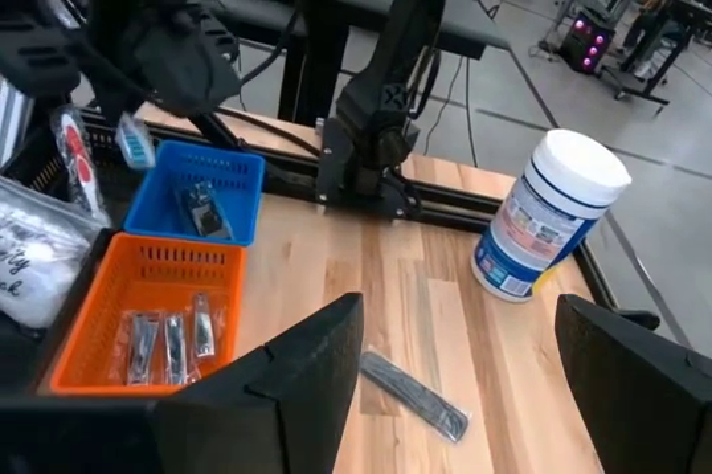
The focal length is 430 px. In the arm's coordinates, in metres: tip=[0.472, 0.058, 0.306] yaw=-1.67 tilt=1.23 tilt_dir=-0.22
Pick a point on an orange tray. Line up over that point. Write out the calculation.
Orange tray: at (156, 269)
Spot straight below the gripper: below the image
Offset right in the image ≈ -0.185 m
Offset up in the image ≈ 0.224 m
Image right, in the arm's axes = (cos(yaw), sin(yaw)) = (cos(-1.67), sin(-1.67)) = (-0.099, -0.995)
Image up, in the arm's axes = (-sin(yaw), cos(yaw)) = (0.995, -0.099)
Move = offset right * image right + offset up * image up = -0.185 * (-0.099, -0.995) + 0.224 * (0.995, -0.099) = (0.241, 0.162) m
Goal = tip + move = (0.472, 0.058) + (0.241, 0.162) = (0.713, 0.220) m
Distance to move = sqrt(0.241^2 + 0.162^2) = 0.290 m
Lined up to begin with (within 0.02 m)? 0.290 >= 0.02, so no
